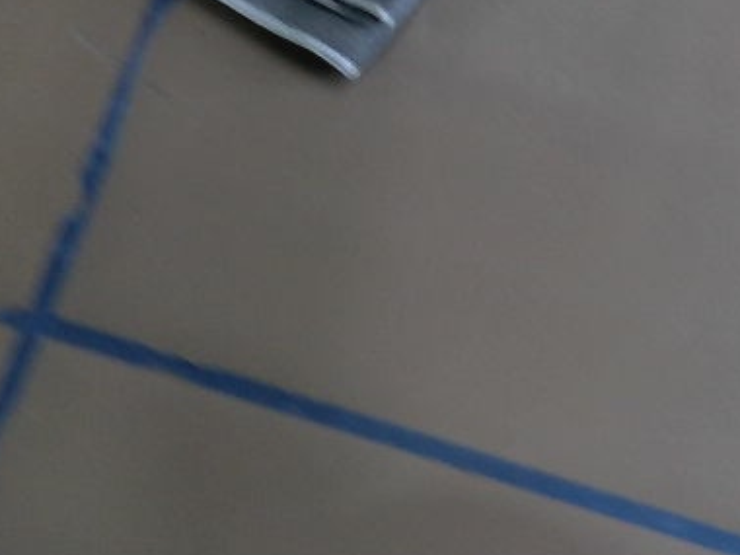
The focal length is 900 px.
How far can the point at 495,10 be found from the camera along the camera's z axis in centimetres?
37.8

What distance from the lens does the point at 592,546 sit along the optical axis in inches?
14.79

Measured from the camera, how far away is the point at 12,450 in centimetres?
38.3

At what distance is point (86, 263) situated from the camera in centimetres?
38.3

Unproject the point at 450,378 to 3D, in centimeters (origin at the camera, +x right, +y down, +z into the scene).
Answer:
(3.4, 4.3, 37.9)

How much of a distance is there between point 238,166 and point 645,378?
19.4 cm

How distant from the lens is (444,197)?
1.243 ft

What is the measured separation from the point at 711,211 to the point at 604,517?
0.454 ft

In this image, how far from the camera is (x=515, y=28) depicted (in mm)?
377

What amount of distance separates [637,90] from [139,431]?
0.831 feet

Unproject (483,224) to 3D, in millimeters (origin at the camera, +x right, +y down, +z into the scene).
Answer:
(48, -22, 378)

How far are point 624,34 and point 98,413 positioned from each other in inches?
10.70

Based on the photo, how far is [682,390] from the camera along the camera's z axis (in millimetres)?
376

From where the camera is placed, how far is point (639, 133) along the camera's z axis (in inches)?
14.80

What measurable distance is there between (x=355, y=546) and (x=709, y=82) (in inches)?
9.75

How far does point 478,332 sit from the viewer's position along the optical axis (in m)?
0.38

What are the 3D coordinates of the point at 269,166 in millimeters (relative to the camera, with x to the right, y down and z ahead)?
(-42, -47, 381)

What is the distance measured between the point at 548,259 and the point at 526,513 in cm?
10.7
